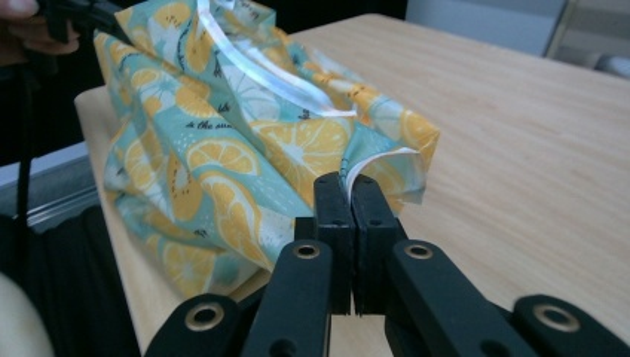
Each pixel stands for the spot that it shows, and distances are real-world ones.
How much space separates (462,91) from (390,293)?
15.99 inches

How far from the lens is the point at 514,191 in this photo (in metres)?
0.27

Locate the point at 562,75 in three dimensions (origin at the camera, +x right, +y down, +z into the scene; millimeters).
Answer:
(335, -139, 433)

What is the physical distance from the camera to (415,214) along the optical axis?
0.847 ft

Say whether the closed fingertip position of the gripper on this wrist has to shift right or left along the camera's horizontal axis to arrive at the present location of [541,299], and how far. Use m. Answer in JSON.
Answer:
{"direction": "right", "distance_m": 0.031}

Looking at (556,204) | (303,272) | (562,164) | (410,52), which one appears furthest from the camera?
(410,52)

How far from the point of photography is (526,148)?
0.32 meters

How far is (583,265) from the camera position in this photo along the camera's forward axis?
21.5 cm

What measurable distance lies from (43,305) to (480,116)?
0.47m

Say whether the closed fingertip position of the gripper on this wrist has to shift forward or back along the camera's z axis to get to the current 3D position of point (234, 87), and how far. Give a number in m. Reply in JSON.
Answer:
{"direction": "forward", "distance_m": 0.071}

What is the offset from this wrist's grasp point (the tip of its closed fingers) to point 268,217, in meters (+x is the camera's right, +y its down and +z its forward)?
(-0.029, 0.010, 0.026)

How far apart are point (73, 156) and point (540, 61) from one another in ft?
5.27

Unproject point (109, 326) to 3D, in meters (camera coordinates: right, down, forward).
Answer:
(-0.174, 0.126, 0.272)

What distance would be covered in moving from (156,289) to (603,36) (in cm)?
155.4

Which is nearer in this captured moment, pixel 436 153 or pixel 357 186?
pixel 357 186

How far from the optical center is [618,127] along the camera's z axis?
334 millimetres

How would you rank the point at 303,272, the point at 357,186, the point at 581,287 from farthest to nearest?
the point at 581,287 > the point at 357,186 > the point at 303,272

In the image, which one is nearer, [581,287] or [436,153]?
[581,287]

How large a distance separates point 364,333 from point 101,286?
0.25 m

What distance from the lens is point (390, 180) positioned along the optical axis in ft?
0.48

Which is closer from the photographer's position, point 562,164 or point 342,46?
point 562,164

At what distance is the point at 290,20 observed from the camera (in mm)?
1316

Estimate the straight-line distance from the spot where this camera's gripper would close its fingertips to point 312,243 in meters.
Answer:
0.04

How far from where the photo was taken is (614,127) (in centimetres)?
33.4

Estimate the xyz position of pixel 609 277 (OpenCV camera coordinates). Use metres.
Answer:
(0.191, 0.064, 0.207)

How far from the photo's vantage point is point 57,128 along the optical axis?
3.976 ft

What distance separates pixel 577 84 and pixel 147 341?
53.6 cm
